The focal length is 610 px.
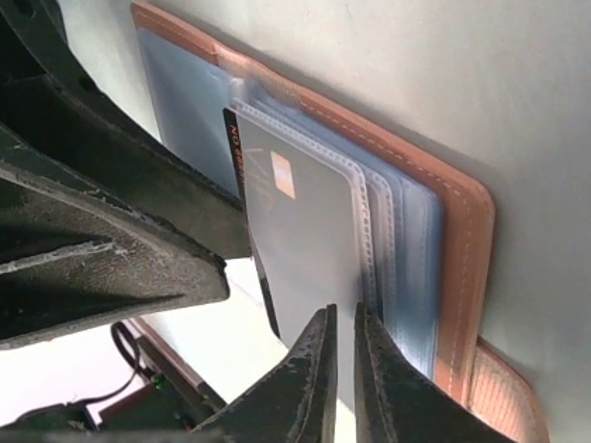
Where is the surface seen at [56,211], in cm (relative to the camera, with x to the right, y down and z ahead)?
(-6.7, -0.3, 17.8)

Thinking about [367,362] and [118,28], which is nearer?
[367,362]

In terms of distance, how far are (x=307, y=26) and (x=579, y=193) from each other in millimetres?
73

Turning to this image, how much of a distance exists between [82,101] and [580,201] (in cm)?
16.2

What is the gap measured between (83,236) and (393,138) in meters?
0.100

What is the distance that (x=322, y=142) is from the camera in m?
0.137

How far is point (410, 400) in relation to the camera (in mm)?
87

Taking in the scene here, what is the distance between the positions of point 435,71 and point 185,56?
10.5cm

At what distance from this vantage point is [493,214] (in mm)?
108

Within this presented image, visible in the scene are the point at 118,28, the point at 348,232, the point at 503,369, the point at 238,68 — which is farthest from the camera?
the point at 118,28

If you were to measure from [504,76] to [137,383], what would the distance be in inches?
21.07

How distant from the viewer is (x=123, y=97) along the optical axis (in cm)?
29.4

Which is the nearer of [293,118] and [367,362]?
[367,362]

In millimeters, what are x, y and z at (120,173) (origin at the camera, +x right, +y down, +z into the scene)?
(-56, -15, 203)

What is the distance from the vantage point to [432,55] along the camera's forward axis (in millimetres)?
107

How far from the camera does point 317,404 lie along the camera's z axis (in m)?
0.088

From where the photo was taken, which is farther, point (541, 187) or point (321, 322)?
point (321, 322)

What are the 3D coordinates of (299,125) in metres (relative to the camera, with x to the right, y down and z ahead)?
(0.001, -0.023, 0.146)

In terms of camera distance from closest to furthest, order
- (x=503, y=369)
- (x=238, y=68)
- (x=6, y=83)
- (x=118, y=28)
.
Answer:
(x=503, y=369)
(x=238, y=68)
(x=6, y=83)
(x=118, y=28)

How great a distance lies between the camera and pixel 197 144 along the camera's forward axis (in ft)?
0.704

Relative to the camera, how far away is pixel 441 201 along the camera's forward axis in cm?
11.4

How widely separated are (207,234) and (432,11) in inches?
4.45

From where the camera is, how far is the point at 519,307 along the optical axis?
11.3 cm
